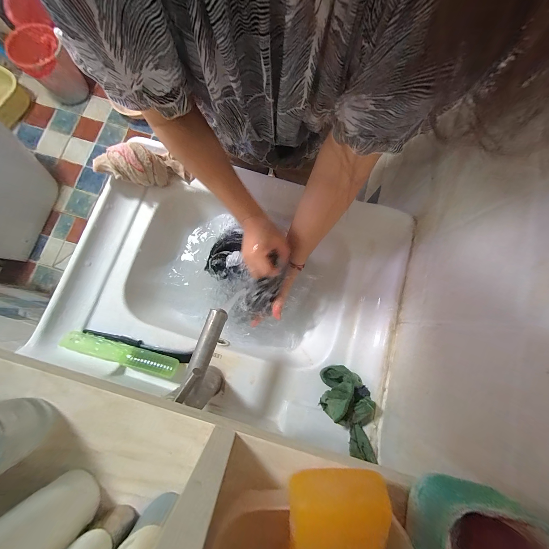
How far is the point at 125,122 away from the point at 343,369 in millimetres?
1715

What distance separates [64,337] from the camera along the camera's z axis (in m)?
0.41

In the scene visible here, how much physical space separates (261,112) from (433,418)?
0.45 metres

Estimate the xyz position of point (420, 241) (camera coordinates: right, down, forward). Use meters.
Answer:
(0.273, -0.062, 0.430)

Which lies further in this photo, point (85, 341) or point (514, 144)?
point (85, 341)

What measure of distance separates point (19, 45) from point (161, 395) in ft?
6.19

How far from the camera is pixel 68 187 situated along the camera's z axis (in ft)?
4.21

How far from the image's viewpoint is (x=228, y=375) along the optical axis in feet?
1.39

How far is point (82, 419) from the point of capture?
0.564 feet

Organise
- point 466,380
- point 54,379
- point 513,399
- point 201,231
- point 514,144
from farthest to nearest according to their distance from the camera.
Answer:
point 201,231
point 514,144
point 466,380
point 513,399
point 54,379

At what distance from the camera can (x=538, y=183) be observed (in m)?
0.24

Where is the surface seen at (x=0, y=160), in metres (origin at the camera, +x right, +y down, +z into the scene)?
(-1.195, -0.497, 1.005)

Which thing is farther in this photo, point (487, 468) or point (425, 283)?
point (425, 283)

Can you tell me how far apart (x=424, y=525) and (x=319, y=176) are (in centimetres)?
39.2

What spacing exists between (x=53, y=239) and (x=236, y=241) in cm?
136.2

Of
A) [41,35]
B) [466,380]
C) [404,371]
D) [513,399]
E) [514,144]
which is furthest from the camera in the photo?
[41,35]

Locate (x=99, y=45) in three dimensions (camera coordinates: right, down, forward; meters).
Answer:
(-0.145, -0.190, 0.191)

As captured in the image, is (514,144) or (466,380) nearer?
(466,380)

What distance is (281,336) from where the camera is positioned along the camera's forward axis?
1.692 feet

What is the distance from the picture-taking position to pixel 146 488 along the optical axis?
164 mm

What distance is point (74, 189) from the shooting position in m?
1.29

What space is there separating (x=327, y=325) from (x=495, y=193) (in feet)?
1.07

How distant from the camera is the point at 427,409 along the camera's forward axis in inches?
11.72
